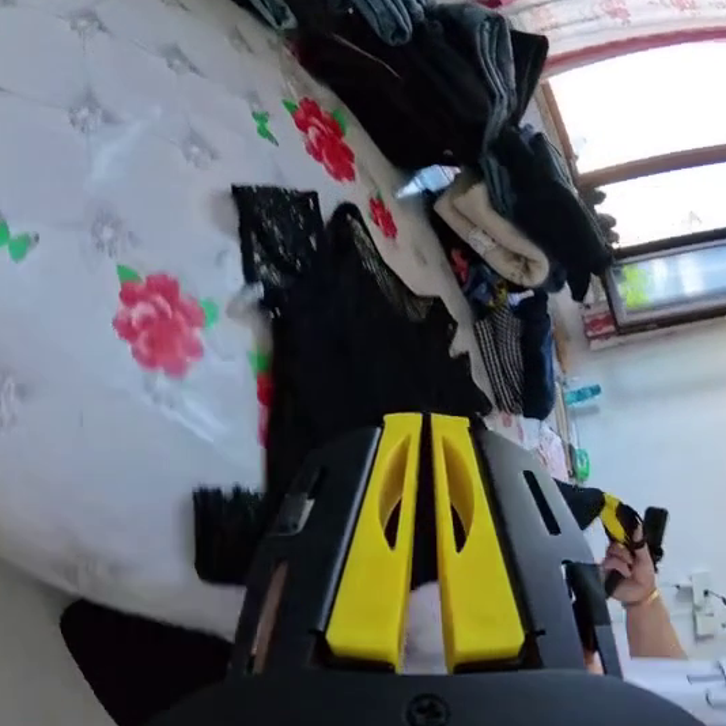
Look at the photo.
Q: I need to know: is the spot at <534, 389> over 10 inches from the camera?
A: Yes
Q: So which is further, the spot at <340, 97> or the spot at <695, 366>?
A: spot at <695, 366>
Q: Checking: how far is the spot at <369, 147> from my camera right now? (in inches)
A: 25.8
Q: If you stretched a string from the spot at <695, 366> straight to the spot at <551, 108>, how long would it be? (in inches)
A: 65.7
